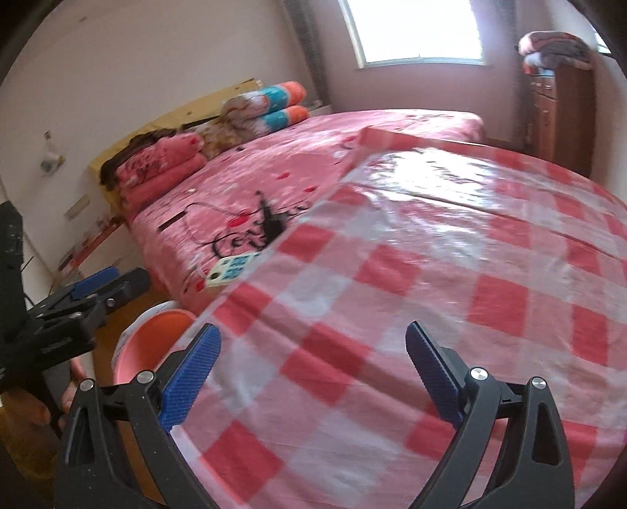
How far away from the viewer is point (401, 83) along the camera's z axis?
1931 mm

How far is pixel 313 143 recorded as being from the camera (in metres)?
1.040

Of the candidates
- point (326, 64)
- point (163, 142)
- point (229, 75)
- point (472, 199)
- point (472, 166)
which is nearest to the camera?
point (472, 199)

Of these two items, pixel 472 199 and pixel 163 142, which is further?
pixel 163 142

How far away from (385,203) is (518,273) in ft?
0.631

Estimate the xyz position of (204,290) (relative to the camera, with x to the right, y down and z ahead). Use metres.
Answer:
(-0.217, 0.060, 0.433)

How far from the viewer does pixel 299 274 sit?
0.841ft

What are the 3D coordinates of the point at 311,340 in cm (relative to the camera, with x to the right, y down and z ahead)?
(-0.3, 6.7, 19.4)

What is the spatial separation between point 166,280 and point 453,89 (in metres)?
2.693

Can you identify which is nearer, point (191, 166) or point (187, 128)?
point (191, 166)

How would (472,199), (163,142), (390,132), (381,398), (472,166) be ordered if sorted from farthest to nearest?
(163,142) > (390,132) > (472,166) > (472,199) > (381,398)

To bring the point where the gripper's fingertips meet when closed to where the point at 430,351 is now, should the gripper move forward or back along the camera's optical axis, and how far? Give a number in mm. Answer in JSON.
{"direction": "back", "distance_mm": 45}

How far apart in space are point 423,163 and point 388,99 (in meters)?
2.451

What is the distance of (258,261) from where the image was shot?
0.292 meters

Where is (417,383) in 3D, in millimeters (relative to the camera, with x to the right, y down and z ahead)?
(71, 87, 142)

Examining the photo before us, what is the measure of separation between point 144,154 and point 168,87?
96.8cm

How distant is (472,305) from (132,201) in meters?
1.685

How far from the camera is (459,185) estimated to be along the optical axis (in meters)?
0.297

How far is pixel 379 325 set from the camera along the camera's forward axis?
0.612ft

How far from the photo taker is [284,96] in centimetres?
167.1

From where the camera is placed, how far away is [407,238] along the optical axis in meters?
0.250

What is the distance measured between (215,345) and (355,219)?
23.7 centimetres

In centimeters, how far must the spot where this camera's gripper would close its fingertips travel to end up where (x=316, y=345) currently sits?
6.9

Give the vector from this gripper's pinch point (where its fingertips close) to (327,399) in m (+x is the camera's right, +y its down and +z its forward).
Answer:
(0.007, 0.064, 0.024)

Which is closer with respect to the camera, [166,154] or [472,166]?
[472,166]

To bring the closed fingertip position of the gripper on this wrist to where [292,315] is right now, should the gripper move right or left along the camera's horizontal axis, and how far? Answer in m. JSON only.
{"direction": "left", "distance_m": 0.022}

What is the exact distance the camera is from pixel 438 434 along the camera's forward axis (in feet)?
0.360
